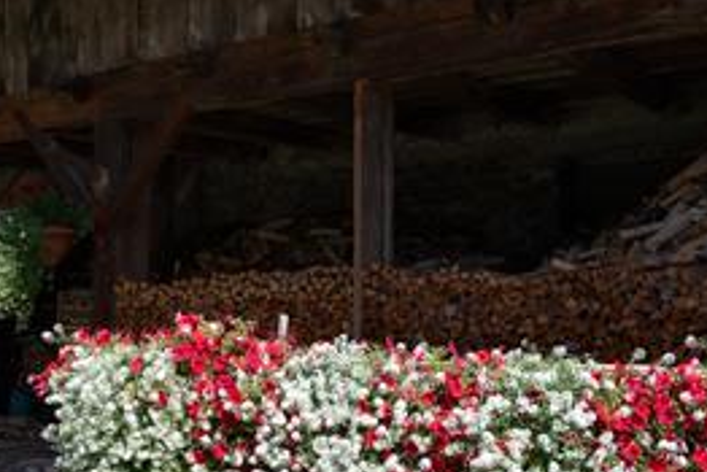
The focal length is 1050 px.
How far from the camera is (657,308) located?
246 inches

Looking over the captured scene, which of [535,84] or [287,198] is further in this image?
[287,198]

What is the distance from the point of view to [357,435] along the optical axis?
3.61 metres

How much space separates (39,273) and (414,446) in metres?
5.71

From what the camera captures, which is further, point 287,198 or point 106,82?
point 287,198

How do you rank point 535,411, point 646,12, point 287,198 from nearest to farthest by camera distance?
point 535,411
point 646,12
point 287,198

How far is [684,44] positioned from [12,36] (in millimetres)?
5532

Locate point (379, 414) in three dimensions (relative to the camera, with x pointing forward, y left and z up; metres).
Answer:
(3.62, -0.09, -0.62)

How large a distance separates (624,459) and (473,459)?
1.60ft

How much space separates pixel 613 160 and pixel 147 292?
4115mm

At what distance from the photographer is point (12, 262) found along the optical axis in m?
8.41

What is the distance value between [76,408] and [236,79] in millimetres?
4373

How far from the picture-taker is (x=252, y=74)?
7865mm

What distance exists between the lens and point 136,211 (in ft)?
27.9

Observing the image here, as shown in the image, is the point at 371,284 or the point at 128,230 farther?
the point at 128,230

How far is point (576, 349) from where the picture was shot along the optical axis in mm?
6533

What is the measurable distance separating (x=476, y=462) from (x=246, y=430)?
0.89 metres

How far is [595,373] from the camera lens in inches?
143

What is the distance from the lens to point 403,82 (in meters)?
7.64

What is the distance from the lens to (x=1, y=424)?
11562 mm

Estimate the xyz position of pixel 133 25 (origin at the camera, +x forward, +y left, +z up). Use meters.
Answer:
(8.40, 1.72, 1.63)

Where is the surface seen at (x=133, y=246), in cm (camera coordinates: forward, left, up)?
(847, 176, -9)

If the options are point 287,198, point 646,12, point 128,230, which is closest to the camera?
point 646,12
